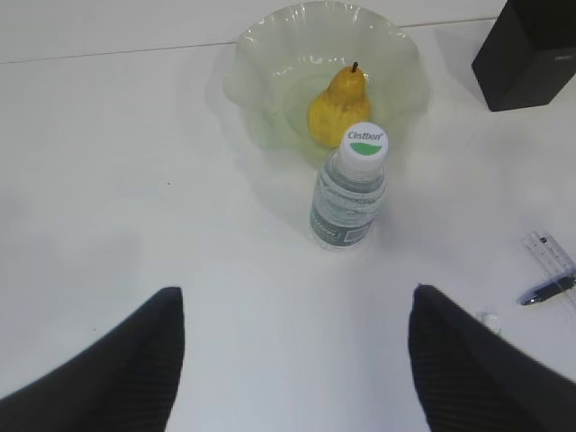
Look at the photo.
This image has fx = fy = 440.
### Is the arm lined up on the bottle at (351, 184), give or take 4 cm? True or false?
False.

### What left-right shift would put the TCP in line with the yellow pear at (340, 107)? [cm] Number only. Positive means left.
-4.8

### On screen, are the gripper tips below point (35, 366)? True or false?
False.

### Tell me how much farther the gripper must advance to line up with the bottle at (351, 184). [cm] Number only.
20.8

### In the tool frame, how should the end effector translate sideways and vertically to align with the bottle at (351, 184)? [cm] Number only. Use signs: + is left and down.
(-4.3, 3.2)

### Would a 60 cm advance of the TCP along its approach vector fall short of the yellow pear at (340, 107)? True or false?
False.

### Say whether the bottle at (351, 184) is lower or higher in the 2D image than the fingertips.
Higher.

